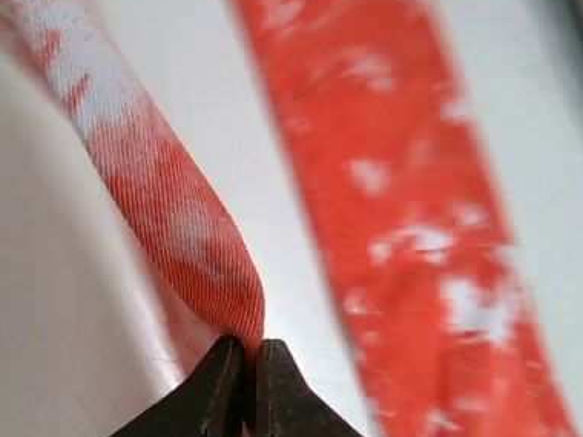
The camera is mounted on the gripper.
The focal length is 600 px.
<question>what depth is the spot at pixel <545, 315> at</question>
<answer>around 18.1 in</answer>
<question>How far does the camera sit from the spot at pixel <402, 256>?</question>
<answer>around 15.1 in</answer>
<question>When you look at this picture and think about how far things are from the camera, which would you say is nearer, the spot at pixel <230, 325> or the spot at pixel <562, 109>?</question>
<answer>the spot at pixel <230, 325></answer>
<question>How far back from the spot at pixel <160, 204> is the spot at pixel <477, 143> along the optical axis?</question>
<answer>around 10.7 in</answer>
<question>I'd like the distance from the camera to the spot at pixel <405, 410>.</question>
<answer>around 14.8 in</answer>
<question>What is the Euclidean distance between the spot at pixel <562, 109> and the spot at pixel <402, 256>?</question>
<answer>around 8.3 in</answer>
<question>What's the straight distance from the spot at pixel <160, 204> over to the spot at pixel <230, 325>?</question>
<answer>around 1.4 in</answer>
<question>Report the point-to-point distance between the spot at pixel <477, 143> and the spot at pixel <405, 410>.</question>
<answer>around 7.5 in</answer>
